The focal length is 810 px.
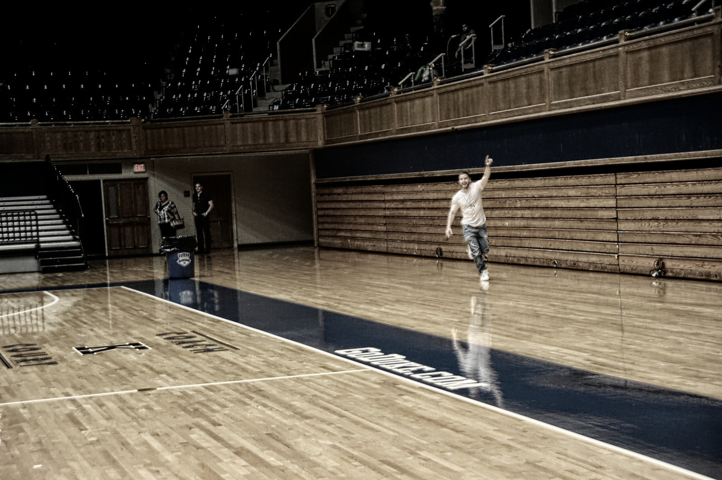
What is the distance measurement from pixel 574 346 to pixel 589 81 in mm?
5593

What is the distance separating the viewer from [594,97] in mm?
10734

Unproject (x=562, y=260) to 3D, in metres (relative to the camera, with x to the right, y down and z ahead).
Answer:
(2.94, 0.30, 11.80)

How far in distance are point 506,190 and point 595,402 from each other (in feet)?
27.6

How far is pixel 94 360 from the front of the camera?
256 inches

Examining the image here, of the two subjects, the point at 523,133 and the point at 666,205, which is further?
the point at 523,133

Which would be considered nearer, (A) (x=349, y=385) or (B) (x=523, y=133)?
(A) (x=349, y=385)

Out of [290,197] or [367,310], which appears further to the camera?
[290,197]

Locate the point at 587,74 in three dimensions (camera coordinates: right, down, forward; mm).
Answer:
(3025, -2216, 10828)

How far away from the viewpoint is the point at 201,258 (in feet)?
55.4

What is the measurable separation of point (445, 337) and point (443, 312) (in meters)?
1.41

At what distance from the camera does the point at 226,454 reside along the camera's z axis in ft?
12.8

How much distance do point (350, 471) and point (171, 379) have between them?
8.16ft

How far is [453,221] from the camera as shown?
14656 millimetres

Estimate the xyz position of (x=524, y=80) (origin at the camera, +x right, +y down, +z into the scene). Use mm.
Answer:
(2396, -2347, 11922)

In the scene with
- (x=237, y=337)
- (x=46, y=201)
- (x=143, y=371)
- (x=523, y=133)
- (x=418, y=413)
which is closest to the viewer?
(x=418, y=413)

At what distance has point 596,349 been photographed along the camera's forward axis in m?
6.09

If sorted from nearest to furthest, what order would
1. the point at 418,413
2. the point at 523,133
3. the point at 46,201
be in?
the point at 418,413, the point at 523,133, the point at 46,201

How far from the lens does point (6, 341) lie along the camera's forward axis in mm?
7656

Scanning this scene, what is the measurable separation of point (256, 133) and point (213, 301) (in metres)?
8.89

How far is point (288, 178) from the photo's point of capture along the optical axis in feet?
67.8

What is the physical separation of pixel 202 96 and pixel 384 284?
441 inches

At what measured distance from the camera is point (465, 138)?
13.5 meters
